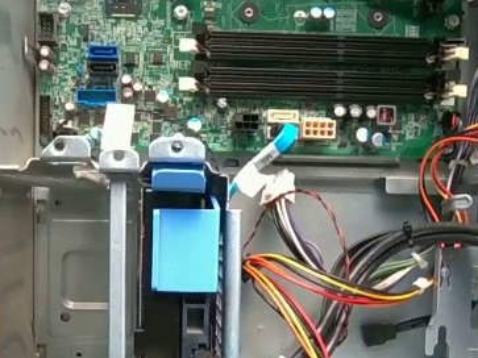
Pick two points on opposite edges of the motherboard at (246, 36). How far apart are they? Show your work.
Real size ≈ 24.3 cm
Opposite edges: (36, 36), (461, 36)
Size in the image = 461 - 36 = 425 px
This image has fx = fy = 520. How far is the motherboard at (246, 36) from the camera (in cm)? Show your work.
Distance from the camera = focal length × real size / size in the image = 520 × 24.3 / 425 = 29.7 cm
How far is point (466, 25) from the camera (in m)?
0.306
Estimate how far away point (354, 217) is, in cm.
31.7
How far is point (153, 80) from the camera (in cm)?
29.6
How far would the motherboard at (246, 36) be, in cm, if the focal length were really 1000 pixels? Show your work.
Distance from the camera = focal length × real size / size in the image = 1000 × 24.3 / 425 = 57.2 cm
